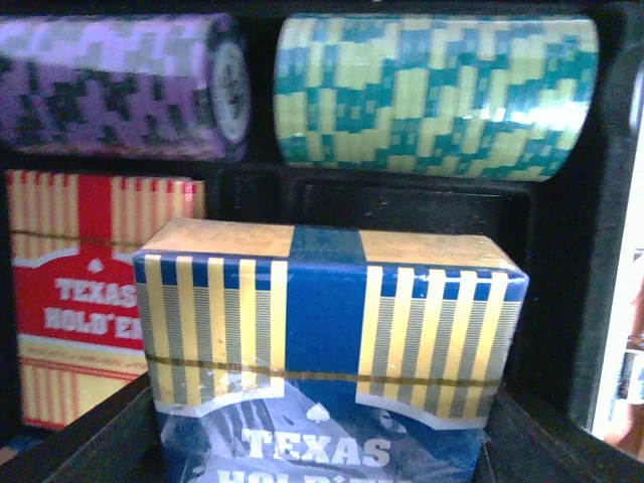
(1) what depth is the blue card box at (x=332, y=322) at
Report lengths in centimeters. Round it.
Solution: 7
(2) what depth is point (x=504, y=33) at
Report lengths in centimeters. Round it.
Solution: 8
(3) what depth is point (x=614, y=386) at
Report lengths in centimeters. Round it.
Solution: 10
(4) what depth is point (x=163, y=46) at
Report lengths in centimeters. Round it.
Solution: 10
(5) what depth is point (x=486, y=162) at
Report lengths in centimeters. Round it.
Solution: 9
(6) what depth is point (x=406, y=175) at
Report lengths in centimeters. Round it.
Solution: 11
